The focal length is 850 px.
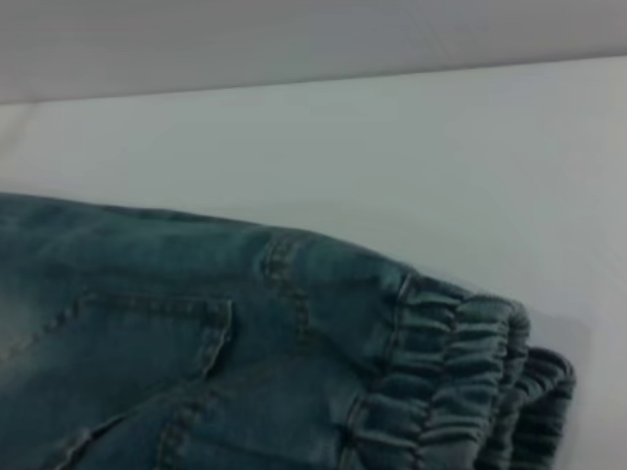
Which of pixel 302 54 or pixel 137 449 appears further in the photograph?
pixel 302 54

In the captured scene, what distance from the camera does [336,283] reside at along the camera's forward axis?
0.332 m

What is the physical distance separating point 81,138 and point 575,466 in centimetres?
36.3

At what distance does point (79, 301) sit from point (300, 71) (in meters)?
0.175

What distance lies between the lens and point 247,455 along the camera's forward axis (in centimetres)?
29.0

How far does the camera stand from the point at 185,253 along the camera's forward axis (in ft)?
1.313

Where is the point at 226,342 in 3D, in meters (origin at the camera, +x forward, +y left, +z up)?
(0.374, 0.038, -0.047)

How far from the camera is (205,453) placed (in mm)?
298

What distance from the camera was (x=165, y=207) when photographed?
46.8 centimetres

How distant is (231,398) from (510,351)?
0.101 metres

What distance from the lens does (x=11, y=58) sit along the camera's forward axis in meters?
0.542

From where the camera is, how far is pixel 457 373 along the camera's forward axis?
0.274 metres

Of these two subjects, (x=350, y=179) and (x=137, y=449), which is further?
(x=350, y=179)

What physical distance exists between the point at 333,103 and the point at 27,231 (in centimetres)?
18.1

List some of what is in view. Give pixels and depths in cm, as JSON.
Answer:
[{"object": "waist", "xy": [450, 432], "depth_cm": 26.1}]

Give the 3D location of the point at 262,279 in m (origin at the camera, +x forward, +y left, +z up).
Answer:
(0.362, 0.022, -0.019)

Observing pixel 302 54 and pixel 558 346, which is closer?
pixel 558 346

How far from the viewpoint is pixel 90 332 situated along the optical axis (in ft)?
1.368
